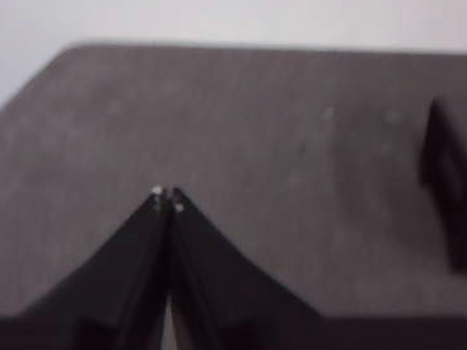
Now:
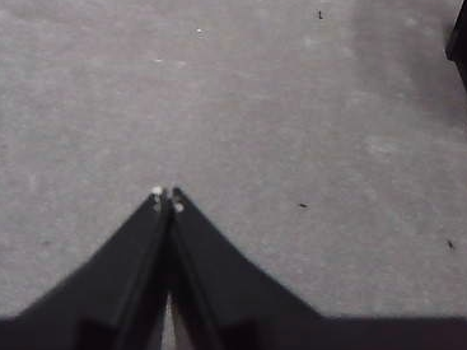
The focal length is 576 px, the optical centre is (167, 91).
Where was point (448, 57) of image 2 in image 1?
[420, 185]
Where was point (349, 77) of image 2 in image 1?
[332, 215]
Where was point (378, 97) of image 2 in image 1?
[360, 234]
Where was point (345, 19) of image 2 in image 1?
[325, 152]
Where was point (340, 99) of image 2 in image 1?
[325, 241]
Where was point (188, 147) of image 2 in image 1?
hidden
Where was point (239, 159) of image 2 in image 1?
hidden
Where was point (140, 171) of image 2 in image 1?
hidden
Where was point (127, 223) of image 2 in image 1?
on the gripper
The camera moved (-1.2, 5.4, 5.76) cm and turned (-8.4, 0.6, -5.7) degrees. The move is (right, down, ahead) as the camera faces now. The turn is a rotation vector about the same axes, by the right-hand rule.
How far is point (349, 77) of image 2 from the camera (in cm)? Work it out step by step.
Same point in image 1: (332, 215)
Lens distortion: small
With the camera's turn undone = (332, 215) rotated by (8.4, -0.6, 5.7) degrees = (313, 144)
Parallax in y = 144 - 77 = 67 px
Pixels from centre = 144 - 91 = 53 px
Depth = (focal length * move down - pixels from centre * move ahead) / parallax = (576 * 5.4 - 53 * 5.76) / 67 = (3110.4 - 305.28) / 67 = 2805.12 / 67 = 41.9 cm
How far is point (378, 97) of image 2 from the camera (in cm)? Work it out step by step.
Same point in image 1: (360, 234)
Lens distortion: small
With the camera's turn undone = (360, 234) rotated by (8.4, -0.6, 5.7) degrees = (338, 164)
Parallax in y = 164 - 97 = 67 px
Pixels from centre = 164 - 91 = 73 px
Depth = (focal length * move down - pixels from centre * move ahead) / parallax = (576 * 5.4 - 73 * 5.76) / 67 = (3110.4 - 420.48) / 67 = 2689.92 / 67 = 40.1 cm
